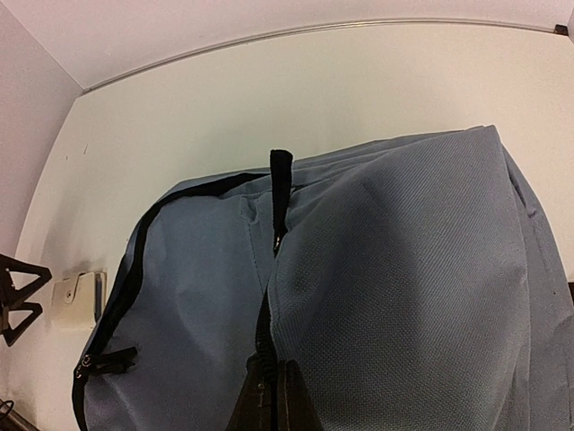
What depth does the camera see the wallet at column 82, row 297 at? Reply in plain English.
The depth is 362 mm.

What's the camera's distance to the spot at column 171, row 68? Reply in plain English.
That's 539 mm.

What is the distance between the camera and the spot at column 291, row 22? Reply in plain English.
Roughly 507 mm.

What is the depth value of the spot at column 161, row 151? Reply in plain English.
The depth is 444 mm.

